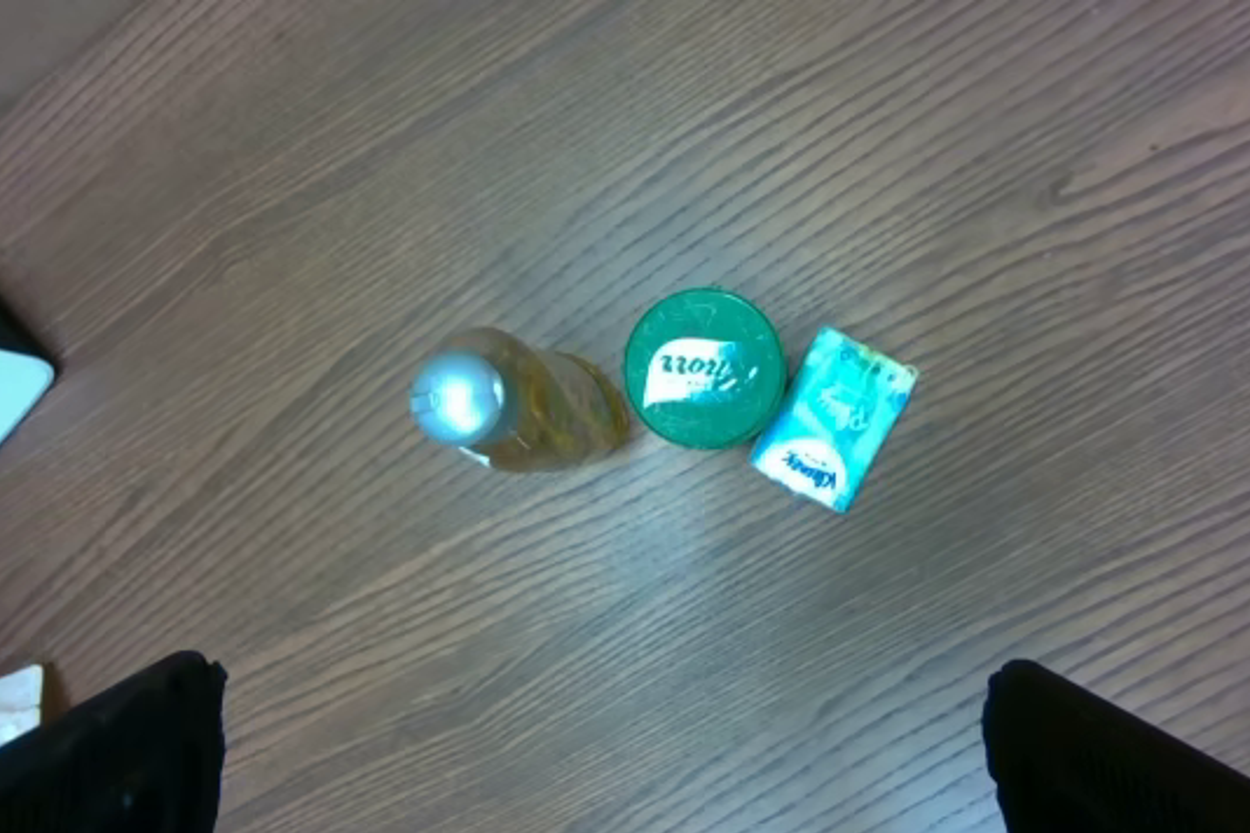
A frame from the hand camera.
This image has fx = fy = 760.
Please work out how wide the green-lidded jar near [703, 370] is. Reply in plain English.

About 2.5in, judging by the image.

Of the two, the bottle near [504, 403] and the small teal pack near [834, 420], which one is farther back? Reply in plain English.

The small teal pack is more distant.

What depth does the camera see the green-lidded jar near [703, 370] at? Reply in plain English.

11.7in.

